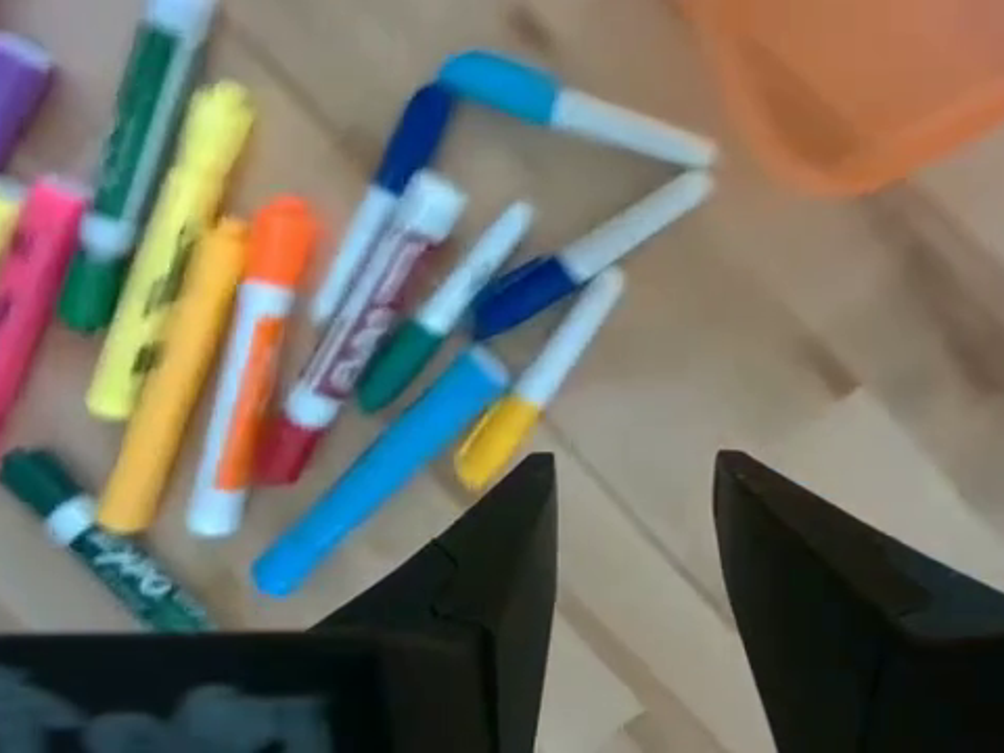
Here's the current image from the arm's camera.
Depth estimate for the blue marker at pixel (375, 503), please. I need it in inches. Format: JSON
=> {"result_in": 9.1}
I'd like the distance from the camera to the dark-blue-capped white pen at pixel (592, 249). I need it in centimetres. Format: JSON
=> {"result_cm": 21.6}
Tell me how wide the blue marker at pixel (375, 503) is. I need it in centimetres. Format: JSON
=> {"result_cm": 1.7}
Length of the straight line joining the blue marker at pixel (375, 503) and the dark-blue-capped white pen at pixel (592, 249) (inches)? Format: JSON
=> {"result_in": 4.4}
